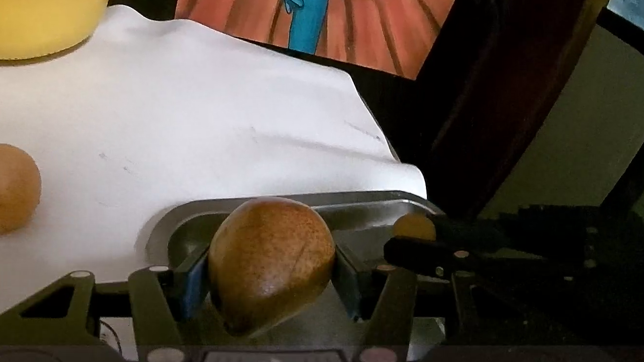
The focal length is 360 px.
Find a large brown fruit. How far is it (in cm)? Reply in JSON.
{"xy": [272, 252], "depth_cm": 11.9}
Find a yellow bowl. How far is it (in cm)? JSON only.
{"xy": [4, 16], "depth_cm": 21.9}
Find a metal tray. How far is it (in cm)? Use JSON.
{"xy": [359, 219], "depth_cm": 23.3}
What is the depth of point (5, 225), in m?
0.145
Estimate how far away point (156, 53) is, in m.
0.358
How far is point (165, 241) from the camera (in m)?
0.175
